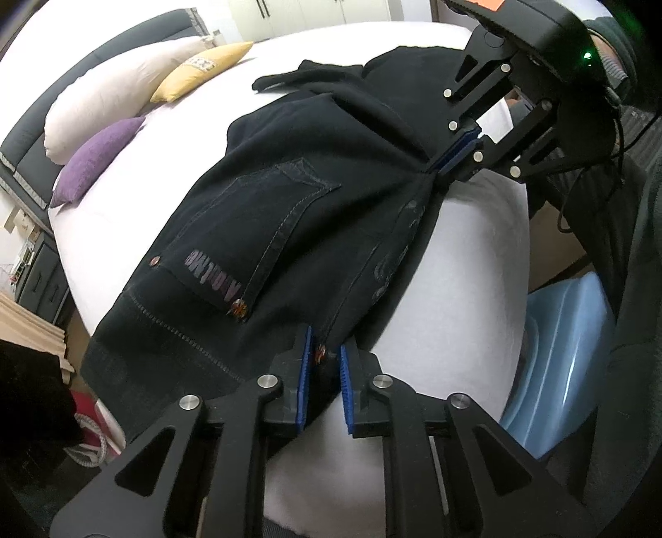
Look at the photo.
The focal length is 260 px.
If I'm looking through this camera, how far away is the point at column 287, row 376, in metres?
I'd say 0.085 metres.

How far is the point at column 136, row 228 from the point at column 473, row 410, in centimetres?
The distance is about 49.0 centimetres.

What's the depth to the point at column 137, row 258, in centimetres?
Somewhere near 31.1 centimetres.

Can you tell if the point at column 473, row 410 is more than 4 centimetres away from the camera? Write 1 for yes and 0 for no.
1

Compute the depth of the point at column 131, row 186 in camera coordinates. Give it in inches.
18.1 inches from the camera.

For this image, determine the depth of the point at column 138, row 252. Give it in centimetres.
31.7 centimetres, roughly.

